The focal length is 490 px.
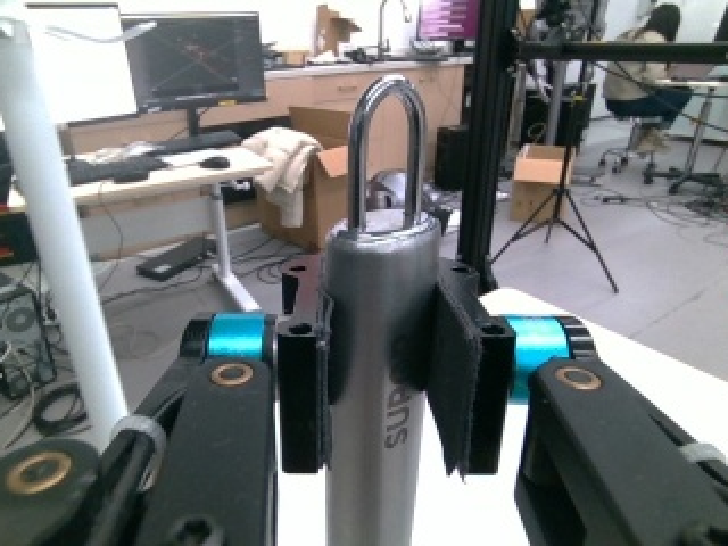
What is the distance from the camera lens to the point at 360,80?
3044mm

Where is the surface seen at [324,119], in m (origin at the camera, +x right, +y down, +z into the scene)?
(-0.209, -0.798, 2.546)

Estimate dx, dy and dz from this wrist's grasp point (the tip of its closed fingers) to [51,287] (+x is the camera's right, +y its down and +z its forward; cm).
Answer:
(-14.3, 0.1, 9.9)

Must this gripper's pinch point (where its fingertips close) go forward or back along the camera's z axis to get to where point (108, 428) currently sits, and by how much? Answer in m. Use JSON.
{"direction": "forward", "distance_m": 0.128}

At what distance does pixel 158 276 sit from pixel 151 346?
22.29 inches

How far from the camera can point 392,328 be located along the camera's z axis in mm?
92

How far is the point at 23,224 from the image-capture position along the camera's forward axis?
7.552 ft

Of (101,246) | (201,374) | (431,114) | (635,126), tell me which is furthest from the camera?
(635,126)

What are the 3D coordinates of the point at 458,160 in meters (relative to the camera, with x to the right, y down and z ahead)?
(0.629, -0.759, 3.371)

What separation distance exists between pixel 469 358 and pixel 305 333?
0.087 ft

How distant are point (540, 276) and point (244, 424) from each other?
7.985 ft

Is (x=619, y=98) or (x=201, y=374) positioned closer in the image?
(x=201, y=374)

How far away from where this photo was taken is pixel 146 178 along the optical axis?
1499 millimetres

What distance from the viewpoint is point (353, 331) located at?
9.2 cm

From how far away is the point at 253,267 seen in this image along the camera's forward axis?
237.6cm

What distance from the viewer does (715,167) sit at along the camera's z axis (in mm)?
3748

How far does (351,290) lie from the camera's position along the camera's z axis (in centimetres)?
9.0

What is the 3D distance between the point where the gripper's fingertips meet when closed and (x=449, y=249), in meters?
2.553

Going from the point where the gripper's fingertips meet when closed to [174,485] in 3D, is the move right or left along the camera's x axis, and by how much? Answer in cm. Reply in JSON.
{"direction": "left", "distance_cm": 2.2}

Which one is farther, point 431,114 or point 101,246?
point 431,114

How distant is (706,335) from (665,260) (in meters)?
0.684

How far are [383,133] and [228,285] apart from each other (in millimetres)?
1695

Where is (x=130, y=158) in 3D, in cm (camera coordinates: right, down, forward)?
(-81.7, -40.3, 166.3)

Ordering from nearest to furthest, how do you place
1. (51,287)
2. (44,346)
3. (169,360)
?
1. (51,287)
2. (44,346)
3. (169,360)

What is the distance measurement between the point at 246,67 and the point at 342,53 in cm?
149.6

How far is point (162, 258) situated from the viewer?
7.849 feet

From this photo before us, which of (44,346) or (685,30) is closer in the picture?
(44,346)
